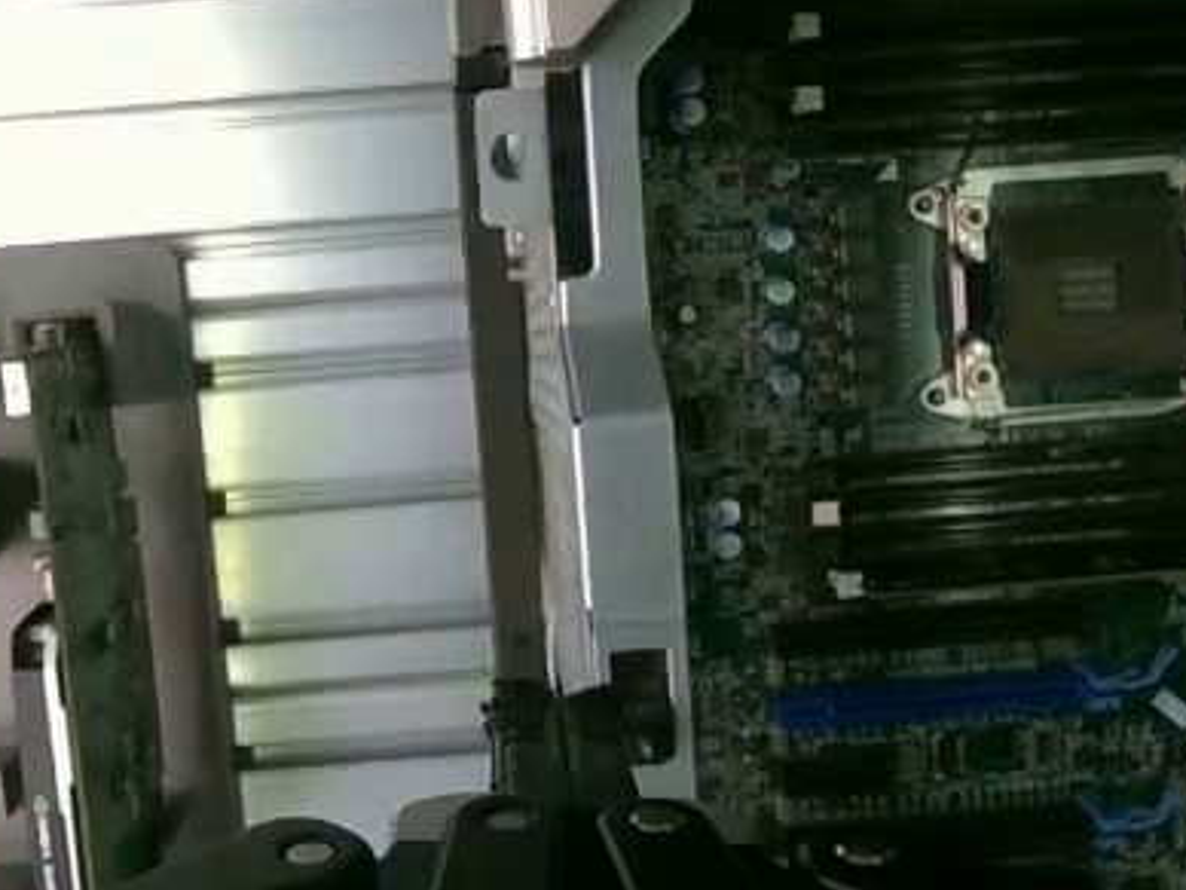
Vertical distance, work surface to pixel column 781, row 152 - 20 mm
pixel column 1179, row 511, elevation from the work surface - 22 mm
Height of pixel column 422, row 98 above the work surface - 0 mm
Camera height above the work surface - 369 mm
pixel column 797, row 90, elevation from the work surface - 37 mm
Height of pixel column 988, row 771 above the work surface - 18 mm
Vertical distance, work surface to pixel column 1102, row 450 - 20 mm
